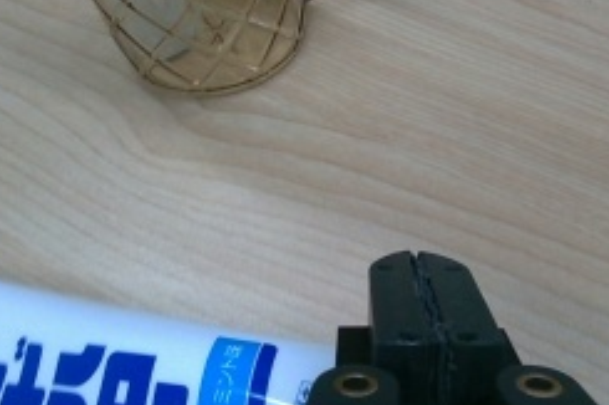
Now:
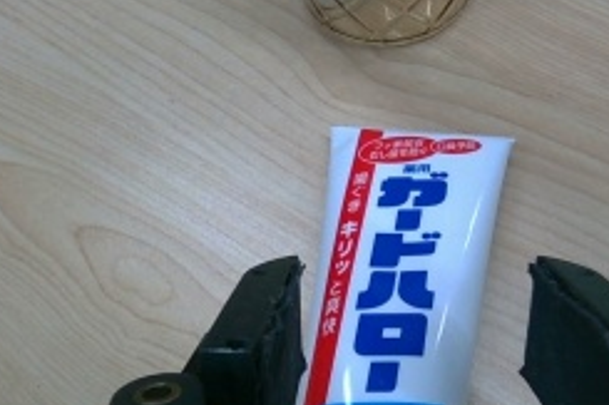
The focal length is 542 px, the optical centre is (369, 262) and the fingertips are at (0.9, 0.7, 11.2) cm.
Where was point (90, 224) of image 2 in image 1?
out of view
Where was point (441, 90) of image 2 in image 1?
[267, 138]
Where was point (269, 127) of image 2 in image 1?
[74, 190]
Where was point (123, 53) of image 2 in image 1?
out of view
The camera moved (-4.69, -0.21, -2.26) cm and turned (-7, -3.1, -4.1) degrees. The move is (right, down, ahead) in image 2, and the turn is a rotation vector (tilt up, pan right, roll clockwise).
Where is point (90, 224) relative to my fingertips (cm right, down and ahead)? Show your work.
In image 1: out of view, so can't triangulate
Depth ≈ 18.7 cm
Right of the camera = (x − centre x) × depth ÷ focal length = (90 − 369) × 18.7 ÷ 542 = -9.6 cm
Down from the camera = (y − centre y) × depth ÷ focal length = (224 − 262) × 18.7 ÷ 542 = -1.3 cm
From the fingertips = (right, down, depth) − fingertips = (-9.6, -1.3, 18.7) − (0.9, 0.7, 11.2) = (-10.5, -2.0, 7.5) cm
Would closing now pinch that exact spot? no
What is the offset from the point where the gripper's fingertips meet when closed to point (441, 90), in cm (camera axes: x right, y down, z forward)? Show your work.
In image 1: (267, 138)
Lens distortion: small
With the camera's turn undone = (267, 138) rotated by (7, 3.1, 4.1) degrees = (306, 61)
Parallax in x = 306 − 441 = -135 px
Pixels from centre = 306 − 369 = -63 px
Depth = (focal length × move right − pixels from centre × move ahead) ÷ parallax = (542 × (-4.69) − (-63) × (-2.26)) ÷ (-135) = (-2541.98 − 142.38) ÷ (-135) = -2684.36 ÷ (-135) = 19.9 cm
Right of the camera = (x − centre x) × depth ÷ focal length = (441 − 369) × 19.9 ÷ 542 = 2.6 cm
Down from the camera = (y − centre y) × depth ÷ focal length = (90 − 262) × 19.9 ÷ 542 = -6.3 cm
From the fingertips = (right, down, depth) − fingertips = (2.6, -6.3, 19.9) − (0.9, 0.7, 11.2) = (1.7, -7.0, 8.7) cm
Would closing now pinch that exact spot? no
